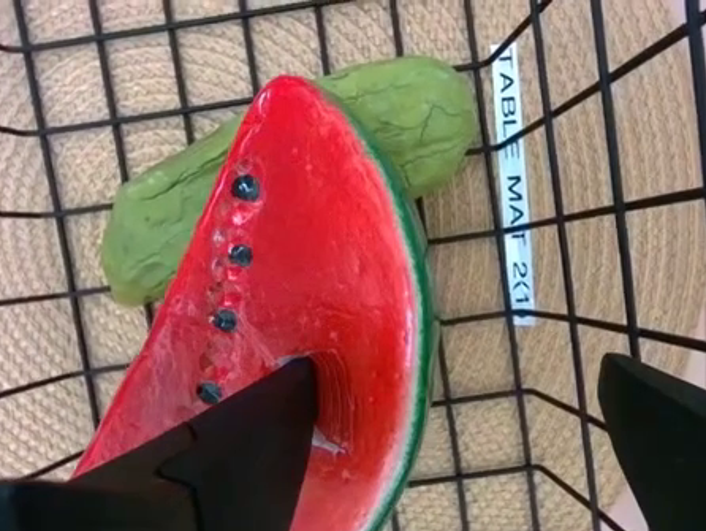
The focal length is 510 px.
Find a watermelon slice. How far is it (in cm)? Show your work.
Pixel: (298, 284)
Edges: (178, 271), (428, 391)
Size in the image = √((428 − 178)² + (391 − 271)²) = 277 px
Actual size ≈ 6.0 cm
Distance = focal length × actual size ÷ size in the image = 510 × 6.0 ÷ 277 = 11.0 cm
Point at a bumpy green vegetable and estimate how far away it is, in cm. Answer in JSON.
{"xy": [407, 95], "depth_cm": 13.7}
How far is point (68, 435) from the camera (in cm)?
18.7
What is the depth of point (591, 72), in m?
0.18
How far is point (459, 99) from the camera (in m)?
0.14
